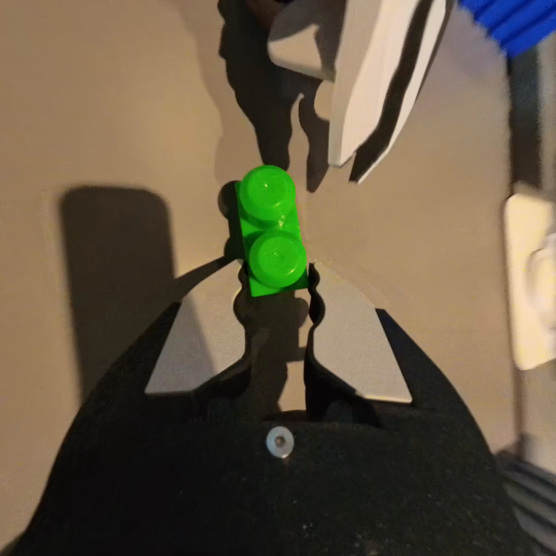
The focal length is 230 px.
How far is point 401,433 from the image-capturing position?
56 millimetres

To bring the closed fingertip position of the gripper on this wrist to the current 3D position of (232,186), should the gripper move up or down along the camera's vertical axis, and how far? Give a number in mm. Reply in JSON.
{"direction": "up", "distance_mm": 50}

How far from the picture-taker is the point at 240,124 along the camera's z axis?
5.93 inches

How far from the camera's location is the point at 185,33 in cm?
13.7

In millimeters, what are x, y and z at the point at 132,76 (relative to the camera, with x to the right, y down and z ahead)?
(-78, -108, 125)

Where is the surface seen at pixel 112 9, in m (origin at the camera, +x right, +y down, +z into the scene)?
(-0.086, -0.140, 0.121)

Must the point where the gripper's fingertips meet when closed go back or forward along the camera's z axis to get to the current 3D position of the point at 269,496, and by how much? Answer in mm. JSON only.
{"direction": "back", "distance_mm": 102}

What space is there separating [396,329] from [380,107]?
0.296ft

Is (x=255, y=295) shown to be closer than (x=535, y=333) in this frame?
Yes

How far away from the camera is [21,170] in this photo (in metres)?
0.105

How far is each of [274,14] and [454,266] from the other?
0.261m

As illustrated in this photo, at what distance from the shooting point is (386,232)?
206mm

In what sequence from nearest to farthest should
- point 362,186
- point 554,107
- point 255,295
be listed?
1. point 255,295
2. point 362,186
3. point 554,107

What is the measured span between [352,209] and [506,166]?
0.282 metres

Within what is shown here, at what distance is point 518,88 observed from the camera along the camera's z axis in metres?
0.333

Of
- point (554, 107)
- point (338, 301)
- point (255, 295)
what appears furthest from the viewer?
point (554, 107)

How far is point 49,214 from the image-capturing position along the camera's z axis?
10.9 cm

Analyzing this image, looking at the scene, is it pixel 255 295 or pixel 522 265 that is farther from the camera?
pixel 522 265

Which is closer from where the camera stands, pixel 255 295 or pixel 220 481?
pixel 220 481

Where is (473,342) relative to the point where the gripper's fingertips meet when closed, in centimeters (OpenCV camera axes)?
(21.3, 7.9, 11.1)

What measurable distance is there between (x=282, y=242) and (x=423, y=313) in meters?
0.186

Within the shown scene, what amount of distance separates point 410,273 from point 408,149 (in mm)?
118

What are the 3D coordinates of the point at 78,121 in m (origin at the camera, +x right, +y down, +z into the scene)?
(-0.098, -0.076, 0.114)

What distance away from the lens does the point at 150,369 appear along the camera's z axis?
6.8cm

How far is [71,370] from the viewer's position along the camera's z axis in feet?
0.362

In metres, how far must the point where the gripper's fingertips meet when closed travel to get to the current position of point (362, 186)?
0.110

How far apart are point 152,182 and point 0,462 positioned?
14.3 cm
